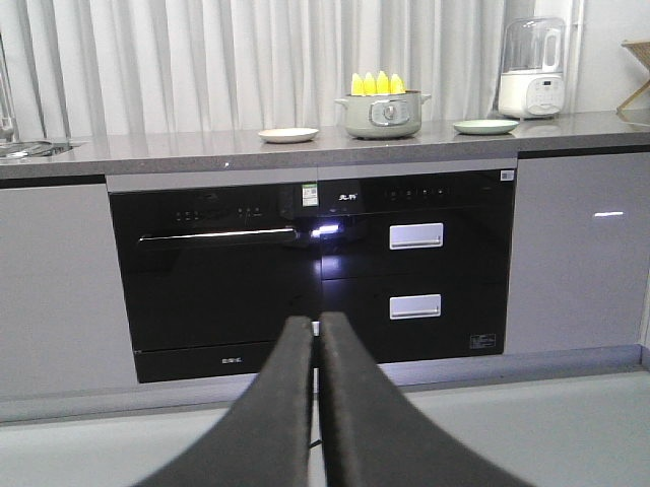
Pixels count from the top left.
Q1. Please report the distance between the lens and the pot at (382, 116).
(a) 32 cm (b) 320 cm (c) 70 cm (d) 149 cm
A1. d

Q2. What's the z-distance of the spot at pixel (619, 65) from the camera?
(a) 132 cm (b) 86 cm (c) 204 cm
A2. c

Q3. How far back from the lens is the spot at pixel (166, 137)?
(a) 186 cm (b) 109 cm
A3. a

Q4. Which is the more faraway one, the spot at pixel (356, 268) or the spot at pixel (184, 72)?
(a) the spot at pixel (184, 72) (b) the spot at pixel (356, 268)
A4. a

